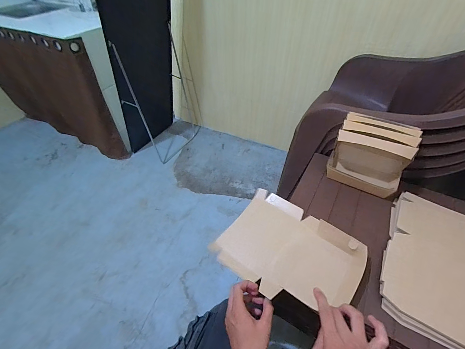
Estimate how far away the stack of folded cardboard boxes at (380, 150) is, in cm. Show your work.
Edges: (338, 132), (413, 159)
Real span ≈ 22.8 cm
Span in pixels = √((413 - 338)² + (159 - 132)²) = 80 px
Focal length ≈ 230 px
Depth = focal length · real span / span in pixels = 230 · 22.8 / 80 = 65.5 cm
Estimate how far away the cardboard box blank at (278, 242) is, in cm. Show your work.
Edges: (225, 229), (351, 301)
Real span ≈ 33.7 cm
Span in pixels = √((351 - 225)² + (301 - 229)²) = 145 px
Depth = focal length · real span / span in pixels = 230 · 33.7 / 145 = 53.5 cm
